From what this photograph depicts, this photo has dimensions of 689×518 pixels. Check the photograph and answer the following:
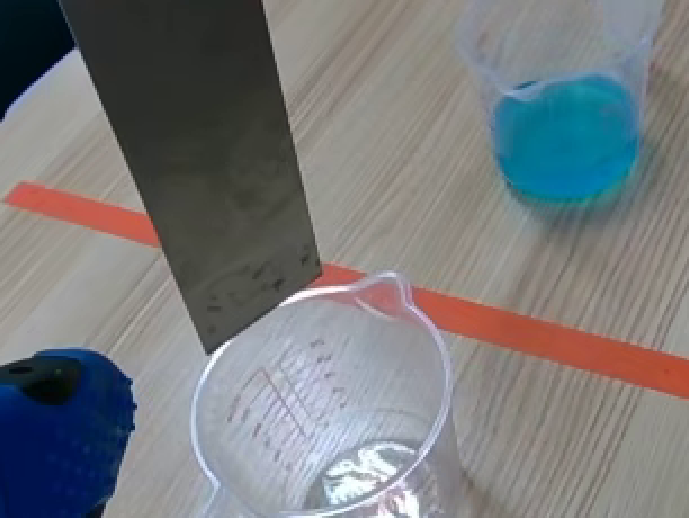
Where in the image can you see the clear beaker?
(329,469)

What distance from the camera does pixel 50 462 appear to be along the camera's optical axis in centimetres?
10.0

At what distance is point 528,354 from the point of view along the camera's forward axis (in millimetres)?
396

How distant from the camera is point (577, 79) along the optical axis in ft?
1.28

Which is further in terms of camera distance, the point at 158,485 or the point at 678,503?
the point at 158,485

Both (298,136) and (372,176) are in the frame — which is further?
(298,136)

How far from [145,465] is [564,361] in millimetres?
199

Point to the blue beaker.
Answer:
(566, 73)

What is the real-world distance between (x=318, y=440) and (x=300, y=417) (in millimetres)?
17

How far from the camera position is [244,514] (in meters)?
0.29

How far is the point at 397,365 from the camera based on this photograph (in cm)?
35.0

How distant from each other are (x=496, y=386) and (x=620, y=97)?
5.64 inches

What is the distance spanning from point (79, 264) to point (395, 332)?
0.26 metres

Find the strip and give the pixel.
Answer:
(169, 41)

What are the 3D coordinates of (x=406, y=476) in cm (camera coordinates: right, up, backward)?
(2.0, -7.0, -28.0)

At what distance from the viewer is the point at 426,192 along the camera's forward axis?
48.6cm

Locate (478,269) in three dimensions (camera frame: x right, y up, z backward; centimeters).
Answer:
(6.7, -0.5, -43.9)

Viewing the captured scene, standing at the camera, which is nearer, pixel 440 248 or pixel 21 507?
pixel 21 507

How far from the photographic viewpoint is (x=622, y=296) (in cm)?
40.4

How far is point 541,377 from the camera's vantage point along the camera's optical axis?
0.39 metres
